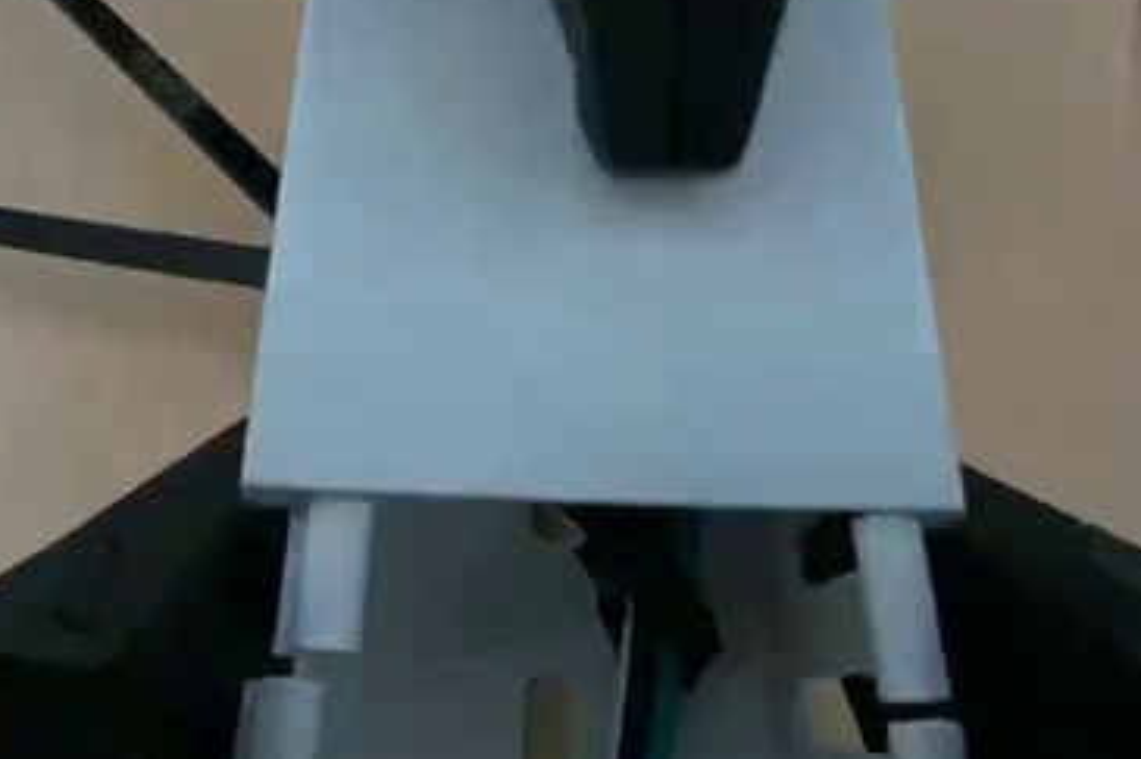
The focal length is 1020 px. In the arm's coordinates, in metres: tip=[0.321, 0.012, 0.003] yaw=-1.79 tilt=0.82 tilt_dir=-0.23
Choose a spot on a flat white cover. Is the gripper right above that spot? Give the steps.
Flat white cover: pixel (592, 298)
Where the gripper would land: (564, 450)
Gap right in the image ≈ 0.000 m
Gap up in the image ≈ 0.004 m
Image right, in the arm's axes = (cos(yaw), sin(yaw)) = (cos(-1.79), sin(-1.79)) = (-0.217, -0.976)
Image up, in the arm's axes = (-sin(yaw), cos(yaw)) = (0.976, -0.217)
Move = gap right · image right + gap up · image up = 0.000 · (-0.217, -0.976) + 0.004 · (0.976, -0.217) = (0.004, -0.001) m
Target = tip + move = (0.321, 0.012) + (0.004, -0.001) = (0.325, 0.011) m
Distance to move = √(0.004² + (-0.001)²) = 0.004 m
Lined up (within 0.02 m)? 0.004 < 0.02, so yes
